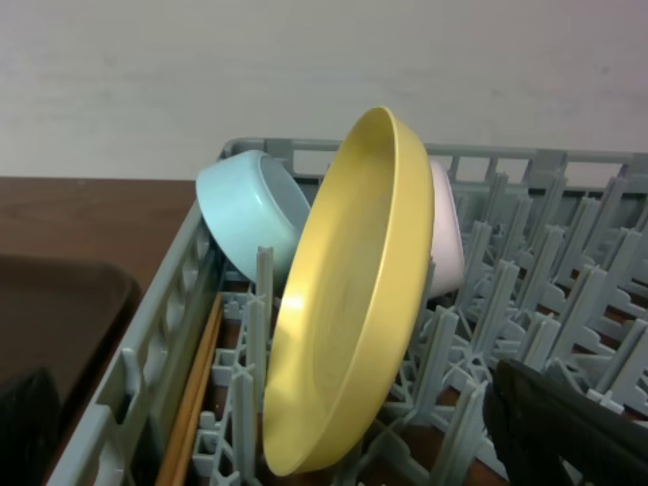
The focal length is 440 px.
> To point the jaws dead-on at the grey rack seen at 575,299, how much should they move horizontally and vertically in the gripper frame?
Right by 20.4 cm, down by 8.2 cm.
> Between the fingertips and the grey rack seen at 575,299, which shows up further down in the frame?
The fingertips.
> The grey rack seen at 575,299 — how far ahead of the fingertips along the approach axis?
17.4 cm.
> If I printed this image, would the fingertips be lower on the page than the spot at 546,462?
No.
